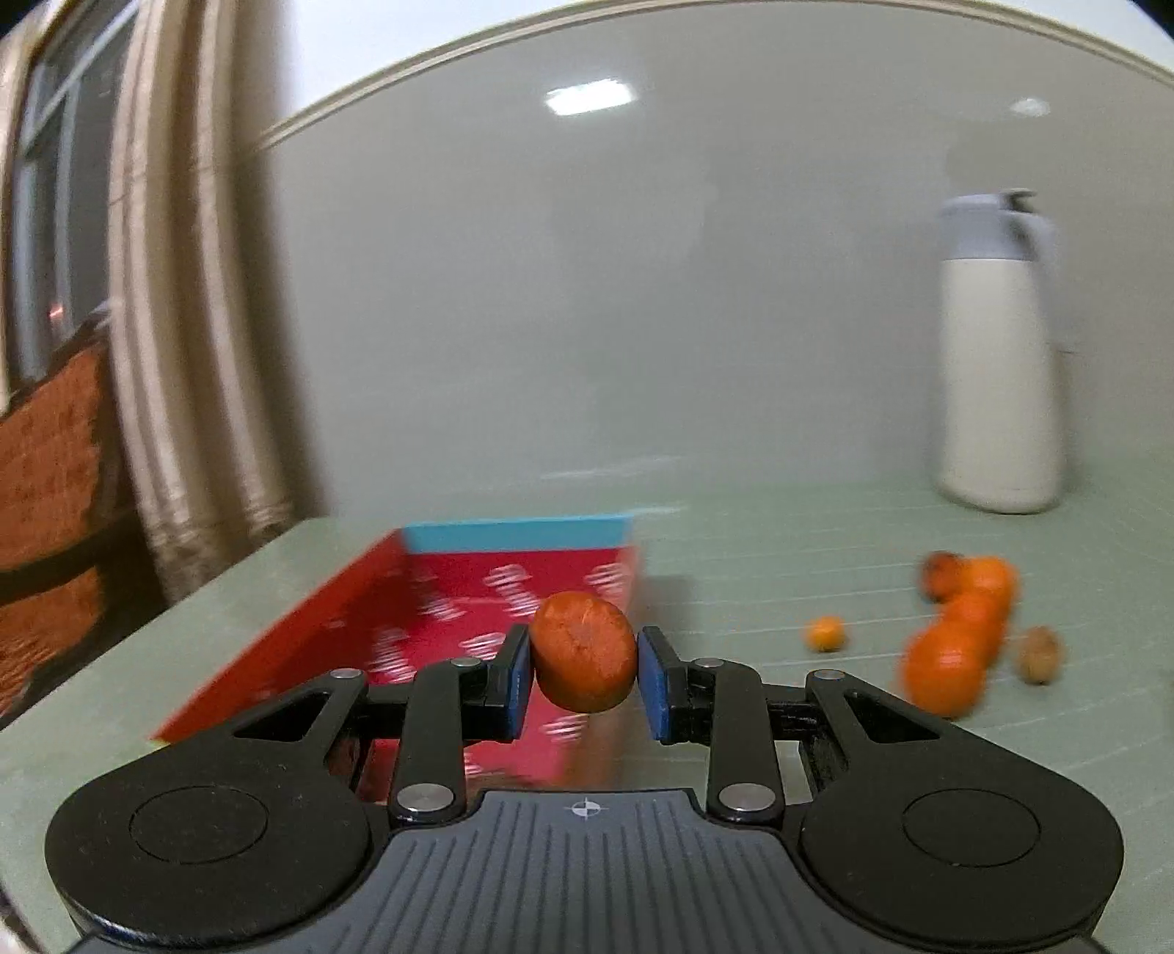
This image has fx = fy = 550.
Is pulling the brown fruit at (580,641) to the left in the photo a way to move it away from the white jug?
yes
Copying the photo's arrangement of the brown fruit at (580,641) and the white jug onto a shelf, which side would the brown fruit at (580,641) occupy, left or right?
left
